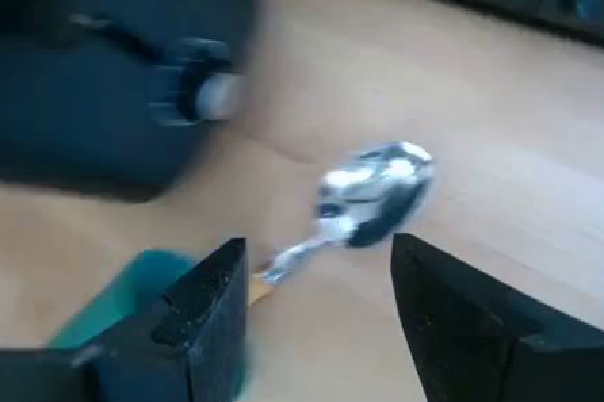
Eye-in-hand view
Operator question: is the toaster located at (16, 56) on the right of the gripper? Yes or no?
no
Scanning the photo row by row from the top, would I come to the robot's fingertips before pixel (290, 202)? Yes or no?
no
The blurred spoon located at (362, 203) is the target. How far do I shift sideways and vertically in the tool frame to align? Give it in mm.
right by 34 mm, down by 28 mm
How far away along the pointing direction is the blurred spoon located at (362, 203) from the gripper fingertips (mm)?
104 mm
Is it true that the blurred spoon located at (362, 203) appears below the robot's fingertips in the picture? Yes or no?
no
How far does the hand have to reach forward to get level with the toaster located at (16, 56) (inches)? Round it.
1 in
